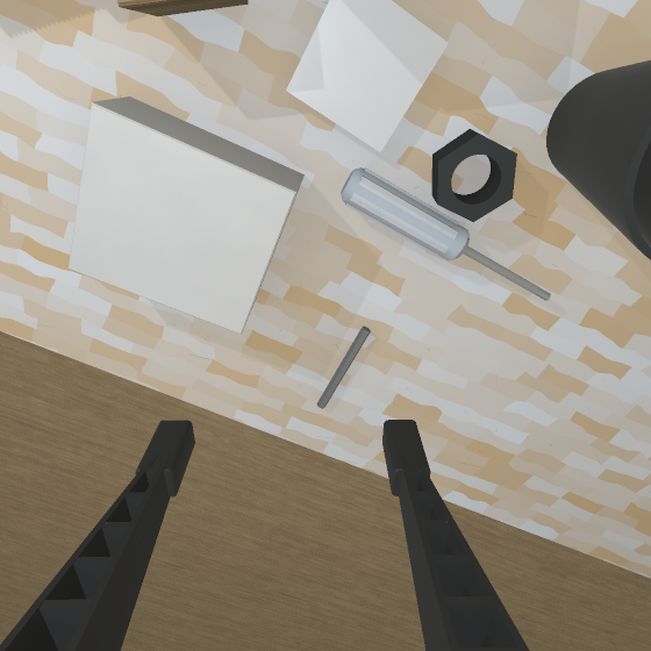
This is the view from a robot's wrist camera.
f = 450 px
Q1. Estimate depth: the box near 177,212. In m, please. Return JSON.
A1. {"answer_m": 0.226}

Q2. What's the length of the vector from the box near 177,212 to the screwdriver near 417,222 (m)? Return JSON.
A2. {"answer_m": 0.125}

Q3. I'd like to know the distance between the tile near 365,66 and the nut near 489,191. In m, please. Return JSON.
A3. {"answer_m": 0.090}

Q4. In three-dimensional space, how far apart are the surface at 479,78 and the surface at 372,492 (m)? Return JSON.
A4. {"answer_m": 1.708}

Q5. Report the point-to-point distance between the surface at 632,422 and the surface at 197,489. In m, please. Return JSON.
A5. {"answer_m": 1.737}

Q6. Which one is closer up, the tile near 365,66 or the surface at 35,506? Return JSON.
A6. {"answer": "tile near 365,66"}

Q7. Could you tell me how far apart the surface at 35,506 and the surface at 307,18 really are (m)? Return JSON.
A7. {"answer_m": 2.258}

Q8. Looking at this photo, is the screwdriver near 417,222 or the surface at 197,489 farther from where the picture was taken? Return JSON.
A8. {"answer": "surface at 197,489"}

